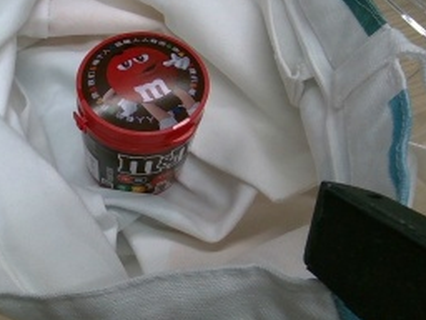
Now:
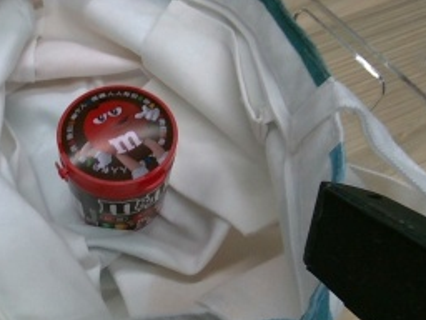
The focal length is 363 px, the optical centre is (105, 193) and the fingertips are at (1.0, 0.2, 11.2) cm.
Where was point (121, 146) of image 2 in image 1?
[148, 94]
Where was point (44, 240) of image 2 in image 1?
[58, 195]
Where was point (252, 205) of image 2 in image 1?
[280, 172]
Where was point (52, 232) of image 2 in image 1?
[67, 187]
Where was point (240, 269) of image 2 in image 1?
[262, 239]
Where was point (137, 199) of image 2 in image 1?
[161, 155]
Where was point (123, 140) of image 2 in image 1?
[150, 88]
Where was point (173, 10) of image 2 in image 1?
out of view
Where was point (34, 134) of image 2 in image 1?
[45, 93]
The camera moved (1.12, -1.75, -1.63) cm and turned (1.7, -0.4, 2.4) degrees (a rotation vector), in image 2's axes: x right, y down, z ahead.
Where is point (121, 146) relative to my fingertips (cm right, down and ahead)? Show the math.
Same point in image 1: (148, 94)
Lens distortion: small
Without the rotation = (148, 94) rotated by (-1.7, 0.4, -2.4) degrees = (146, 104)
Shift in y = 104 − 146 = -42 px
Pixels from centre = 104 − 193 = -89 px
Depth = (focal length × move down − pixels from centre × move ahead) ÷ shift = (363 × (-1.75) − (-89) × (-1.63)) ÷ (-42) = (-635.25 − 145.07) ÷ (-42) = -780.32 ÷ (-42) = 18.6 cm
Right of the camera = (x − centre x) × depth ÷ focal length = (121 − 105) × 18.6 ÷ 363 = 0.8 cm
Down from the camera = (y − centre y) × depth ÷ focal length = (146 − 193) × 18.6 ÷ 363 = -2.4 cm
Offset = (right, down, depth) − fingertips = (0.8, -2.4, 18.6) − (1.0, 0.2, 11.2) = (-0.2, -2.6, 7.4) cm
If I closed now, would that point be between the fingertips? no
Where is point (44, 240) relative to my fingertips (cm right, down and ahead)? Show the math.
Same point in image 1: (58, 195)
Lens distortion: small
Without the rotation = (58, 195) rotated by (-1.7, 0.4, -2.4) degrees = (61, 208)
Shift in y = 208 − 240 = -32 px
Pixels from centre = 208 − 193 = 15 px
Depth = (focal length × move down − pixels from centre × move ahead) ÷ shift = (363 × (-1.75) − 15 × (-1.63)) ÷ (-32) = (-635.25 − (-24.45)) ÷ (-32) = -610.8 ÷ (-32) = 19.1 cm
Right of the camera = (x − centre x) × depth ÷ focal length = (44 − 105) × 19.1 ÷ 363 = -3.2 cm
Down from the camera = (y − centre y) × depth ÷ focal length = (240 − 193) × 19.1 ÷ 363 = 2.5 cm
Offset = (right, down, depth) − fingertips = (-3.2, 2.5, 19.1) − (1.0, 0.2, 11.2) = (-4.2, 2.3, 7.9) cm
If I closed now, would that point be between the fingertips? no
